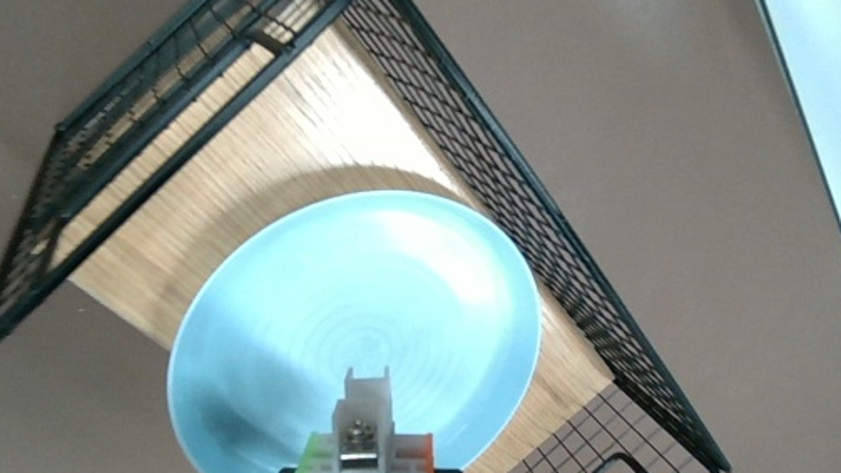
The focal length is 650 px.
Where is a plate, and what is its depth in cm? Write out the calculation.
Pixel: (368, 281)
Edges: (168, 377), (539, 304)
Span in pixels = sqrt((539 - 168)^2 + (377 - 304)^2) = 378 px
Physical span ≈ 18.0 cm
Depth = focal length * physical span / span in pixels = 650 * 18.0 / 378 = 31.0 cm
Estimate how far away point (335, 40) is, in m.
0.263
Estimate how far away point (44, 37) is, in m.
0.357
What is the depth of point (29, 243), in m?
0.239
